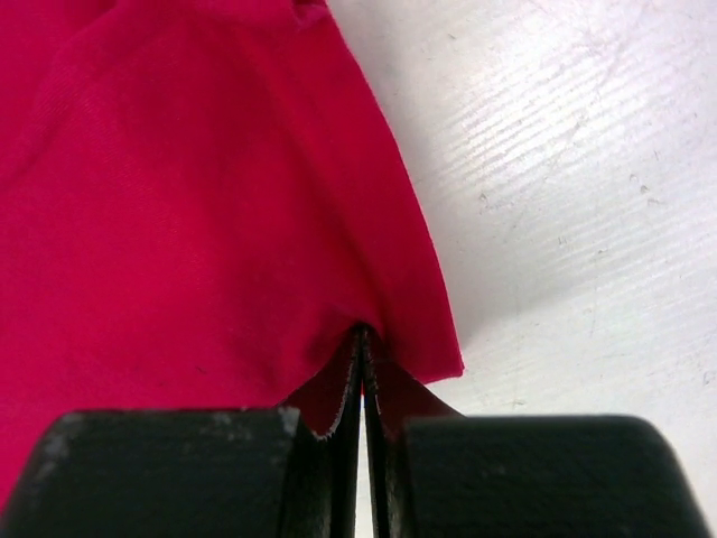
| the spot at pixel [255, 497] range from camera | 3.0 centimeters |
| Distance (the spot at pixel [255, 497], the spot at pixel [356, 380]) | 7.8 centimeters |
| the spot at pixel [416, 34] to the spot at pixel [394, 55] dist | 0.7 centimeters |
